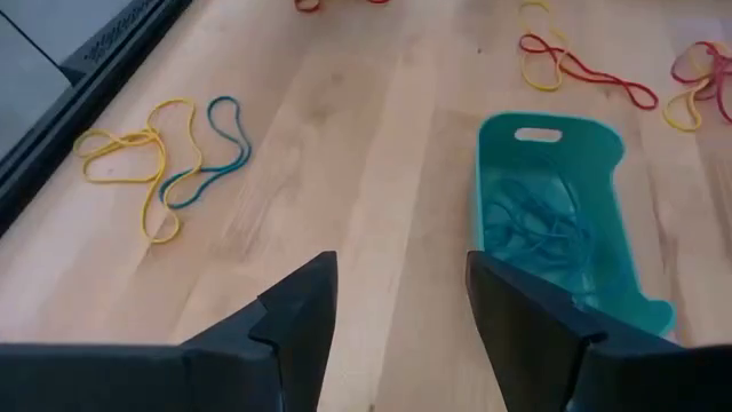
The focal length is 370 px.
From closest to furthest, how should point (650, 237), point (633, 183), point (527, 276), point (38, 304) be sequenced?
point (527, 276)
point (38, 304)
point (650, 237)
point (633, 183)

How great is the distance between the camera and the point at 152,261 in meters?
0.269

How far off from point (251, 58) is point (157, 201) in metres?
0.178

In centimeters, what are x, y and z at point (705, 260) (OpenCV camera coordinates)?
(25.0, 3.8, 27.2)

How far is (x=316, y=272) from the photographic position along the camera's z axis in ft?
0.289

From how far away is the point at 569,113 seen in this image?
34.5 cm

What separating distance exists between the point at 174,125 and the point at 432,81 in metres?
0.247

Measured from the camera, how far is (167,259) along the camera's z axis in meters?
0.270

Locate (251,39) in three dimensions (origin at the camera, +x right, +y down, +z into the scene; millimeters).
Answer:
(-127, -183, 395)

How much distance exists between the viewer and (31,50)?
1.180 metres

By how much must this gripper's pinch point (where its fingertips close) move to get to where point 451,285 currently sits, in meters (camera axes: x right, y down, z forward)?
(0.048, 0.035, 0.152)

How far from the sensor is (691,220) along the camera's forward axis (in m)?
0.289

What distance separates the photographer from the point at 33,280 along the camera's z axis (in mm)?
261

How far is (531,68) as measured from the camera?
37.6 cm

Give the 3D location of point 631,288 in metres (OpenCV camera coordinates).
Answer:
(0.162, 0.049, 0.226)

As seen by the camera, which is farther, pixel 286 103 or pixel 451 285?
pixel 286 103

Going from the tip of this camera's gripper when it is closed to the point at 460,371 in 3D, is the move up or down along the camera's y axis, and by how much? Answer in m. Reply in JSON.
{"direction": "down", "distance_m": 0.084}

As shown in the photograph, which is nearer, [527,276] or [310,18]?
[527,276]

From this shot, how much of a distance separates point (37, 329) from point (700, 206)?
498 mm

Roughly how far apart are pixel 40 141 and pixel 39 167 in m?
0.025

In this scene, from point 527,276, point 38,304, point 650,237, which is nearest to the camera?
point 527,276

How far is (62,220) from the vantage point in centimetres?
28.5

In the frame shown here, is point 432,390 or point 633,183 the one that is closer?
point 432,390

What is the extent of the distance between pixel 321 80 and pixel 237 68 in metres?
0.088

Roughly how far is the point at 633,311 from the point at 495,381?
3.64 inches

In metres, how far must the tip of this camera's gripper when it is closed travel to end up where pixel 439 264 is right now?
0.167

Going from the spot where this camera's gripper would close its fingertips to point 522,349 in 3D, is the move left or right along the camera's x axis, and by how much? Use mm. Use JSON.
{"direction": "right", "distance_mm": 22}
